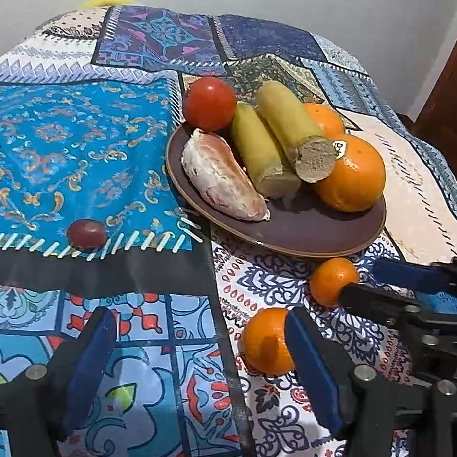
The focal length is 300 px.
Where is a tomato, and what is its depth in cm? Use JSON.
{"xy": [210, 104], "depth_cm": 24.0}
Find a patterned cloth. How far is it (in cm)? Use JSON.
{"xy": [44, 153], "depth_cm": 21.9}
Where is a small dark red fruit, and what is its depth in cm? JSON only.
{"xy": [87, 232], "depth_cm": 18.2}
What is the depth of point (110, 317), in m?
0.107
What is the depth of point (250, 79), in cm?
37.9
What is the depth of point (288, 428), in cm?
13.3
